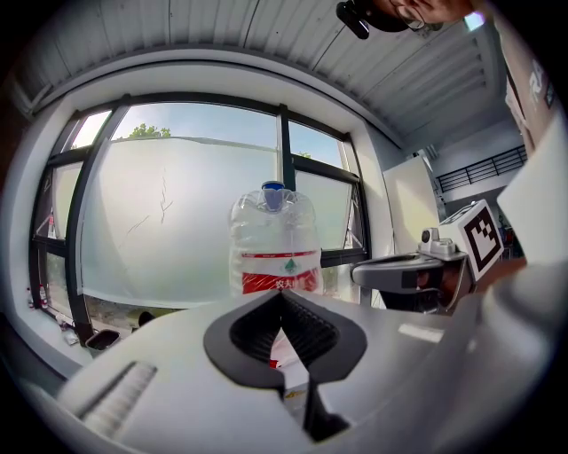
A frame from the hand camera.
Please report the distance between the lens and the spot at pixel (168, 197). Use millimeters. 744 millimeters
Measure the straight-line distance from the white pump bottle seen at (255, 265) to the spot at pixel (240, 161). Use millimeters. The camera can't see the white pump bottle from here.
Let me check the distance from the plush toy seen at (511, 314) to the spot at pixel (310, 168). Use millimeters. I can't see the plush toy here.
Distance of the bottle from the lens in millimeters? 274 millimeters
